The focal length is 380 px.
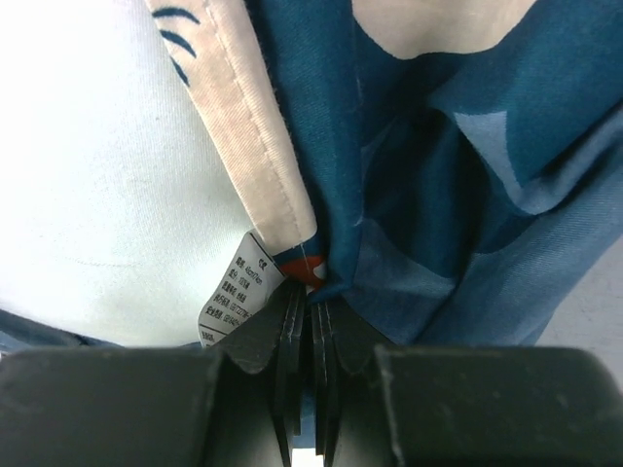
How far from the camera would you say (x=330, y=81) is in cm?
7.8

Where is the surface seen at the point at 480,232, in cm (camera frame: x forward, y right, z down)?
(10.5, 4.7, 0.0)

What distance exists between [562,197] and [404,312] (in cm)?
5.5

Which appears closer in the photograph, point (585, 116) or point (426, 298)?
point (585, 116)

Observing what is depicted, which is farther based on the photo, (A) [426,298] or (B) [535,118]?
(A) [426,298]

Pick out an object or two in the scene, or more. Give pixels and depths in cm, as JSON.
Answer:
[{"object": "pillow", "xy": [97, 147], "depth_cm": 9.5}, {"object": "white care label", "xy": [232, 292], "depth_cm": 10.0}, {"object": "pillowcase", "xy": [438, 195], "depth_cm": 10.1}]

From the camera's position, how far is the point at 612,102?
0.263 ft

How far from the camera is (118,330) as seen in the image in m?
0.137

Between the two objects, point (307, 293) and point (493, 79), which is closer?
point (493, 79)

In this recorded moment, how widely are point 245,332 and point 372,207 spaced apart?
0.050m

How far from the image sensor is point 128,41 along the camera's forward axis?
0.266ft

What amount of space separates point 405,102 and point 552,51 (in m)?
0.032

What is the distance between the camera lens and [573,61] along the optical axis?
7.5cm

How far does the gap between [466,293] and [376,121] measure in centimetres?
5.7

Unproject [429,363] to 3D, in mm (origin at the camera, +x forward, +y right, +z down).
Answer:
(33, 10, 11)

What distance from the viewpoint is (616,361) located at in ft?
0.397

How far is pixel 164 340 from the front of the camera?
0.455ft

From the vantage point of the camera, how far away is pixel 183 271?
4.62 inches
